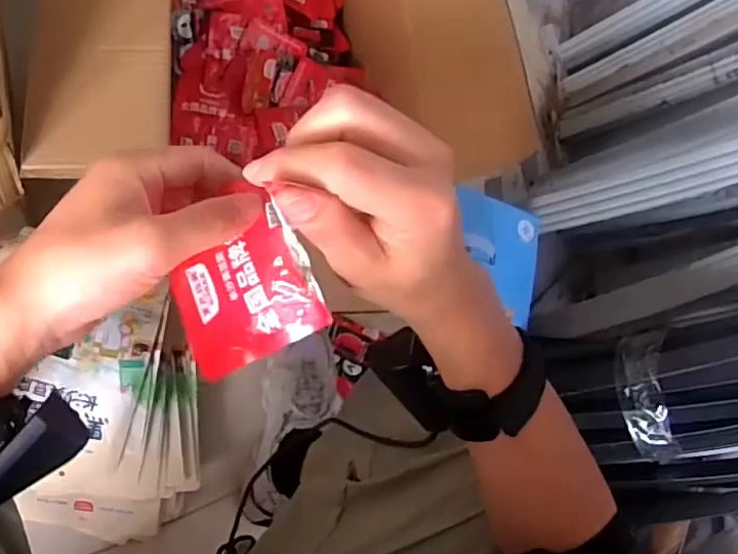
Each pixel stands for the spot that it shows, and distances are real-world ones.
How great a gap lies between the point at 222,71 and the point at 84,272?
0.551m

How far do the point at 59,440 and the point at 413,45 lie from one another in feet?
1.895

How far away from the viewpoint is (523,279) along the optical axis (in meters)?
0.913

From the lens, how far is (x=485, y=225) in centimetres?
88.3

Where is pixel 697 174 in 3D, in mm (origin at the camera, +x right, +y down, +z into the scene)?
(533, -133, 888)

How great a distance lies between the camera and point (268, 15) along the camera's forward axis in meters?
0.747

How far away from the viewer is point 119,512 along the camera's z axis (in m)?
0.731

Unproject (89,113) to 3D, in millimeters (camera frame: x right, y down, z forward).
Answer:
(-255, -152, 528)

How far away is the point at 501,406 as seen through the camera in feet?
1.075

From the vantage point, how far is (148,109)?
549mm

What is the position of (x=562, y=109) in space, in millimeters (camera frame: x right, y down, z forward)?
(386, -295, 1139)

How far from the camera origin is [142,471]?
2.430 feet

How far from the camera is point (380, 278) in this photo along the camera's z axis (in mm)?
281

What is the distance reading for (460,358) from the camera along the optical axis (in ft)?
1.055

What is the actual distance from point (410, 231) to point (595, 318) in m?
0.803
